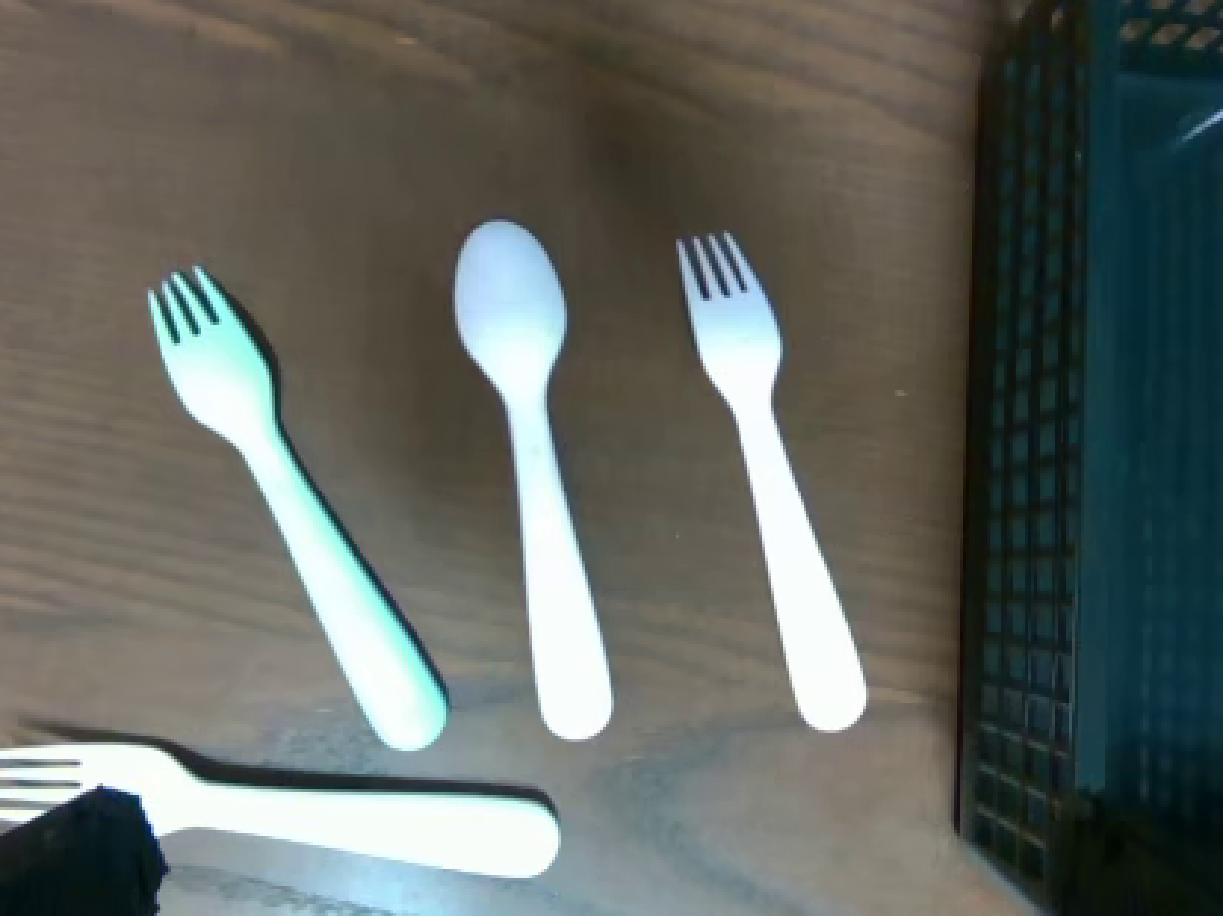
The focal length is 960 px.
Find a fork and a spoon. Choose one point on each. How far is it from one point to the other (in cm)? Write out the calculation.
Fork: pixel (734, 320), depth ≈ 29.9 cm
Spoon: pixel (509, 296), depth ≈ 29.1 cm
Offset across the image ≈ 6.9 cm
Depth offset = 29.9 − 29.1 = 0.8 cm
Distance = √(offset across the image² + depth offset²) = √(6.9² + 0.8²) = 6.9 cm
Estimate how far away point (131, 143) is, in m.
0.29
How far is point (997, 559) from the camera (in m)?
0.28
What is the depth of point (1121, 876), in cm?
8.2
